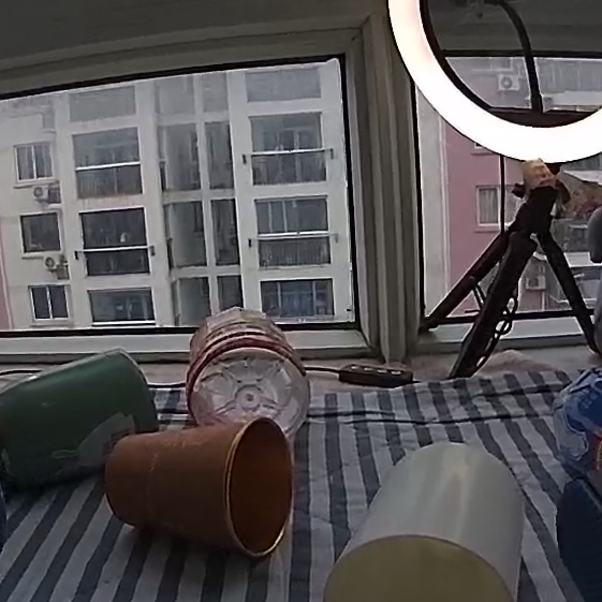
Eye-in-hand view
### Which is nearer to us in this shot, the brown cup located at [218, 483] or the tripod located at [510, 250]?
The brown cup is in front.

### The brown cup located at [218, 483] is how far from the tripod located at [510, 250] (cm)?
36.4 centimeters or so.

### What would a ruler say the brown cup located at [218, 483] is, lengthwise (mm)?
Around 100 millimeters long.

